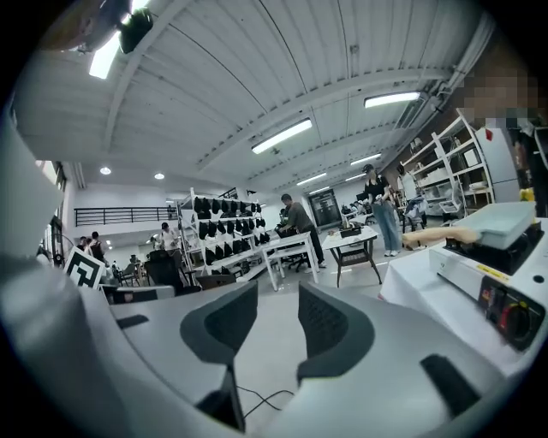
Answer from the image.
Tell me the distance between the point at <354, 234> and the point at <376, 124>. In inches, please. Approx. 141 in.
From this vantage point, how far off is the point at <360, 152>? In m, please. Approx. 4.19 m.
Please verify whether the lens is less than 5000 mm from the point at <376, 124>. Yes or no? Yes.
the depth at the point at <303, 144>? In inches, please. Approx. 126 in.
